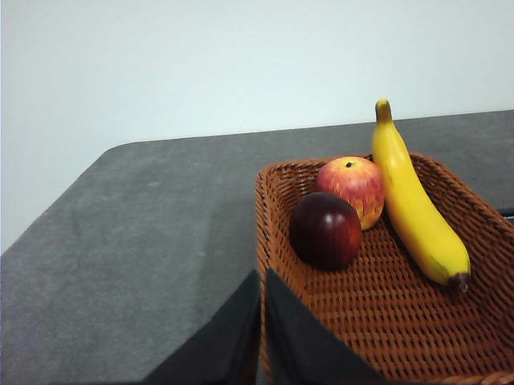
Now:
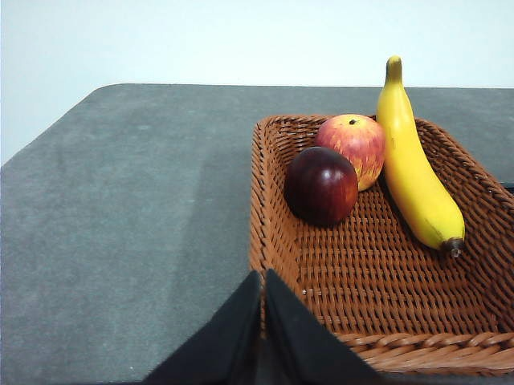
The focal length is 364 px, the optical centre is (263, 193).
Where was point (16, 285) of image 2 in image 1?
[38, 354]
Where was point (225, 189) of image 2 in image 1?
[233, 239]
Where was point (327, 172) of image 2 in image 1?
[328, 216]
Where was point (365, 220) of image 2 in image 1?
[372, 259]
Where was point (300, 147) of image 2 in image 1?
[303, 191]
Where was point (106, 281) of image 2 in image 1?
[123, 344]
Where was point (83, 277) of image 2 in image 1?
[101, 341]
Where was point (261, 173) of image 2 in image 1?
[265, 223]
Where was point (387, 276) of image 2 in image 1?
[399, 316]
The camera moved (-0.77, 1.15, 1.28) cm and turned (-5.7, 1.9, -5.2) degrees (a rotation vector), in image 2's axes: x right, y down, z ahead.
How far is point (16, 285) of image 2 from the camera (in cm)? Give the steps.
In image 1: (38, 354)
Lens distortion: small
Corrected for the turn = (38, 354) rotated by (5.7, -1.9, 5.2) degrees = (17, 294)
Parallax in y = 294 - 285 = 9 px, too small to triangulate
Depth by eye ≈ 27.2 cm
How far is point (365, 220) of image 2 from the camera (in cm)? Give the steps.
In image 1: (372, 259)
Lens distortion: small
Corrected for the turn = (372, 259) rotated by (5.7, -1.9, 5.2) degrees = (353, 231)
Parallax in x = 353 - 365 = -12 px
Pixels from centre = 353 - 263 = 90 px
Depth = (focal length · move right - pixels from centre · move ahead) / parallax = (364 · (-0.77) - 90 · 1.28) / (-12) = (-280.28 - 115.2) / (-12) = -395.48 / (-12) = 33.0 cm
